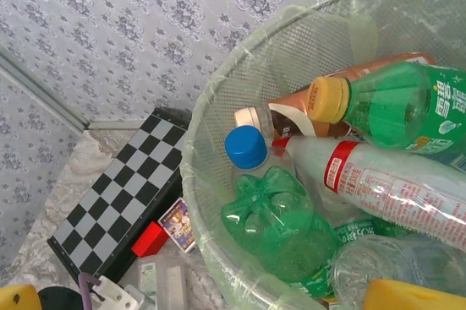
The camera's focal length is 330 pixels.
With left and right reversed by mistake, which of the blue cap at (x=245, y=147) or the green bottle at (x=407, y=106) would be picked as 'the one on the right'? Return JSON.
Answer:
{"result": "the blue cap"}
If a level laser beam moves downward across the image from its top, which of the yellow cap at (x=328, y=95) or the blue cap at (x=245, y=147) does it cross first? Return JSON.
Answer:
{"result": "the yellow cap"}
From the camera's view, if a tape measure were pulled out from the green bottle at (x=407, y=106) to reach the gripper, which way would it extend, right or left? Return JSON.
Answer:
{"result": "left"}
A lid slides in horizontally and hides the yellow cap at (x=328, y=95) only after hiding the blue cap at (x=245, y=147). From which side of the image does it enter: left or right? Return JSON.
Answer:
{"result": "left"}
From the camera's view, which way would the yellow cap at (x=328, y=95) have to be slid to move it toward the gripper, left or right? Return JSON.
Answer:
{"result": "left"}
